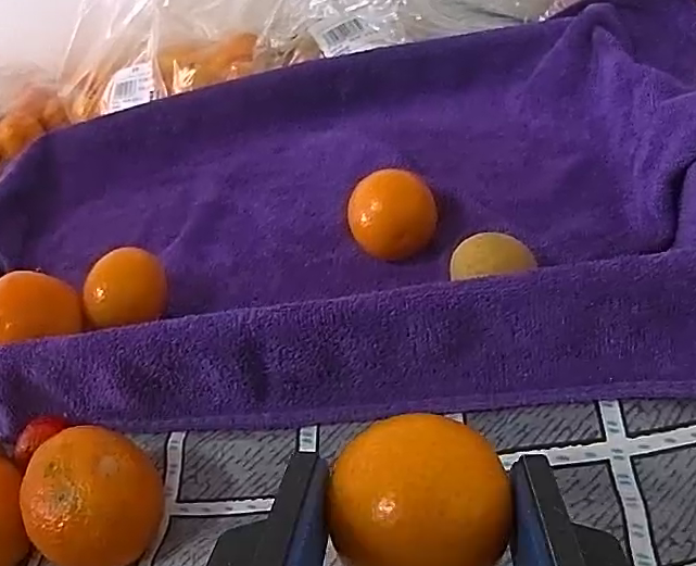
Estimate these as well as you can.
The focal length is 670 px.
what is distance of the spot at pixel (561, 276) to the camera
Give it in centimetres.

15.9

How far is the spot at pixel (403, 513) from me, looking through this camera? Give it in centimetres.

10.0

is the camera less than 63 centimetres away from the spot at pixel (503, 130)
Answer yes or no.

yes

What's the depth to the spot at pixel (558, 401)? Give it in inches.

6.7

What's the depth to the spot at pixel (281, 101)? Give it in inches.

13.7

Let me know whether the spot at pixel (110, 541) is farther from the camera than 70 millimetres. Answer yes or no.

yes

